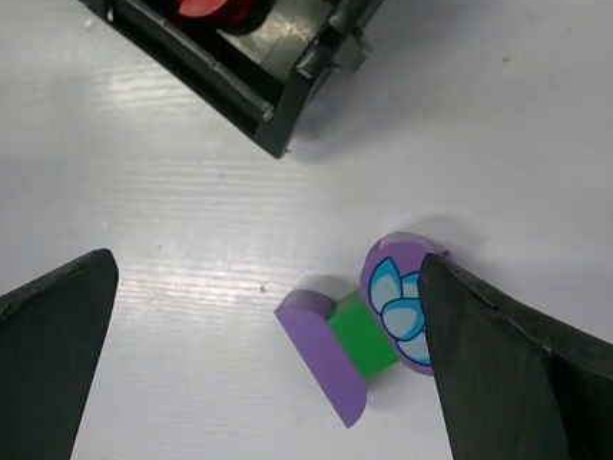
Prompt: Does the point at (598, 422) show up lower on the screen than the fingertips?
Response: Yes.

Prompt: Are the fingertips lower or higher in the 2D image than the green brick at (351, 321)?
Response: Higher.

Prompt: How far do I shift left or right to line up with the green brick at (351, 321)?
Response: Right: 3.5 cm.

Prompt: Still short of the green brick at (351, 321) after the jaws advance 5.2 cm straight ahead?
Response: No.

